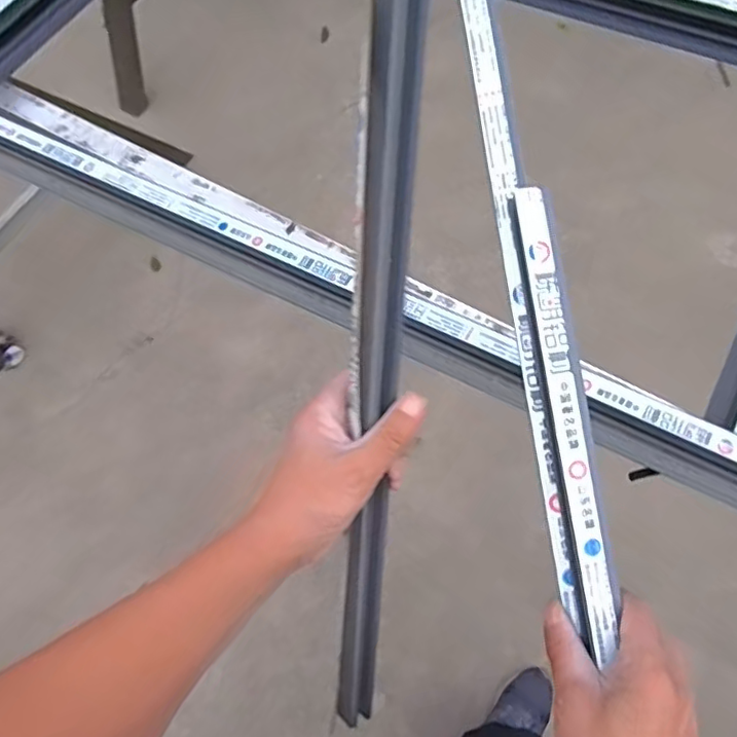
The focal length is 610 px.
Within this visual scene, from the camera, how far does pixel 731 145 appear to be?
4.961ft

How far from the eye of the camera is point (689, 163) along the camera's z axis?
1.583 metres

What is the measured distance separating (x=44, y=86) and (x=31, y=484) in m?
1.233

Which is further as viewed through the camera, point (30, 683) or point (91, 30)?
point (91, 30)

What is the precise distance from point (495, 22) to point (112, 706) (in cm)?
50.9

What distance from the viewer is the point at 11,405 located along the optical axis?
1853mm

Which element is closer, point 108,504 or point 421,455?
point 421,455

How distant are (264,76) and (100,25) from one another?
51.1cm

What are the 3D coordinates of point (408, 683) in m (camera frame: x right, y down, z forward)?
(0.093, 0.666, 1.294)

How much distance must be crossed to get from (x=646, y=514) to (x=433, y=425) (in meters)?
0.547

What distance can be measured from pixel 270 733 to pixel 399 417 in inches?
47.65

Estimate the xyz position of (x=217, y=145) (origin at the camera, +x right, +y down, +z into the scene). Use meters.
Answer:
(-0.468, -0.721, 2.101)

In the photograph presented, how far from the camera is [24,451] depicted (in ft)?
5.933

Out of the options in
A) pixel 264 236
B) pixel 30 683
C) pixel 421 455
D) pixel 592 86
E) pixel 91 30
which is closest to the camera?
pixel 30 683

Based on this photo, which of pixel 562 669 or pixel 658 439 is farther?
pixel 658 439

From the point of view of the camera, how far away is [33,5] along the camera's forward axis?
3.792 feet

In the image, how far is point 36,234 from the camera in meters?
1.863

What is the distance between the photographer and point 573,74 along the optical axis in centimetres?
167.8

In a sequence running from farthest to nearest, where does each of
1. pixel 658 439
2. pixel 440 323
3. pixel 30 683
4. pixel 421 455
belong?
1. pixel 421 455
2. pixel 440 323
3. pixel 658 439
4. pixel 30 683

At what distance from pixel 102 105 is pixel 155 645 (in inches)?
89.46

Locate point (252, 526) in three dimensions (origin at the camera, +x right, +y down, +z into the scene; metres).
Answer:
(-0.071, 0.102, 0.411)

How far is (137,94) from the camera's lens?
2.281 m

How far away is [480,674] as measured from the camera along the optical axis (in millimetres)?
1273
